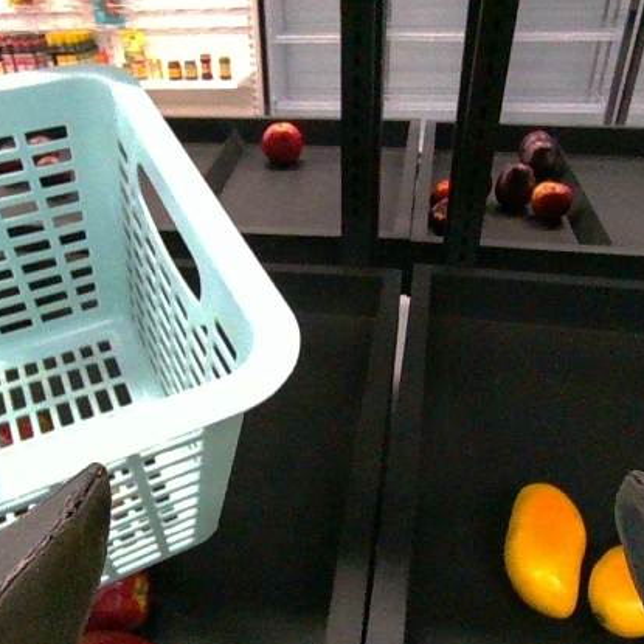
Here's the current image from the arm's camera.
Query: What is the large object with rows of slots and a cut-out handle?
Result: It is a plastic basket.
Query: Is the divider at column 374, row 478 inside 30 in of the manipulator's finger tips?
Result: Yes.
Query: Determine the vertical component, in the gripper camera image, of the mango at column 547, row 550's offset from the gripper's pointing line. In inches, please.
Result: Around 12.0 in down, I think.
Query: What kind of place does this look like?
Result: A grocery store
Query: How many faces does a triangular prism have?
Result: A triangular prism has five faces.
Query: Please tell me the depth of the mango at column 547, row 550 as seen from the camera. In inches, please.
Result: That's 18.9 in.
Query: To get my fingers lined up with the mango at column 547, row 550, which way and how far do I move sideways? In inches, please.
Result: I'd say 6.8 in right.
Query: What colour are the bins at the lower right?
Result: Black
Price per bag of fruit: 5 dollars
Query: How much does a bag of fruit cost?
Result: 5 dollars
